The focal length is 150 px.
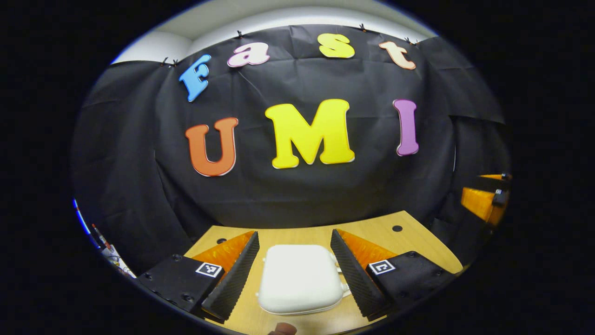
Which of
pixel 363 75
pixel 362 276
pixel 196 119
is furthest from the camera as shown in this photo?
pixel 196 119

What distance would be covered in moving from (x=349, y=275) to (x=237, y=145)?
2.055ft

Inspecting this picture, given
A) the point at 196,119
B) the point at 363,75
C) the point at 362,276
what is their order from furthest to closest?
the point at 196,119 → the point at 363,75 → the point at 362,276

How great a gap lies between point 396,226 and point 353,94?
696 mm

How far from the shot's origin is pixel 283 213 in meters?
0.66

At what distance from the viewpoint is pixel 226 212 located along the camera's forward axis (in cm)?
67.3

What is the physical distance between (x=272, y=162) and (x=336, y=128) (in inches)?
11.83

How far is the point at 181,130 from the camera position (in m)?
0.58

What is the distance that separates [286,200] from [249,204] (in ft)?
0.58

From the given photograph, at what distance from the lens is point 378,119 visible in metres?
0.53

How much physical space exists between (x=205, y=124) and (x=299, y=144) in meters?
0.46

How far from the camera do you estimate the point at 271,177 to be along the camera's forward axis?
61.0 centimetres

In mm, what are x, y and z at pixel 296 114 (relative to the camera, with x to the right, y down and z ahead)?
(1, -252, 548)

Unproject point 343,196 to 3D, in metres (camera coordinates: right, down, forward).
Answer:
(0.206, 0.126, 0.620)

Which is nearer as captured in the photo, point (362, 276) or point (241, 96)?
point (362, 276)

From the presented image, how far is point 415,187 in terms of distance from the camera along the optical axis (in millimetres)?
595

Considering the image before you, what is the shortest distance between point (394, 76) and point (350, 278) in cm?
84.5

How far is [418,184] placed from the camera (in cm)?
58.9

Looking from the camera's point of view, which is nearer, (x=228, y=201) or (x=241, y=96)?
(x=241, y=96)

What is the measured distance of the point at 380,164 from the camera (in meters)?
0.57

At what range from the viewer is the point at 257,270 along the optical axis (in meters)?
0.40

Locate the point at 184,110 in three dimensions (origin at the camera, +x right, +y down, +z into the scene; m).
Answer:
(-0.586, -0.362, 0.558)

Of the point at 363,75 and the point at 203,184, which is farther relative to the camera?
the point at 203,184
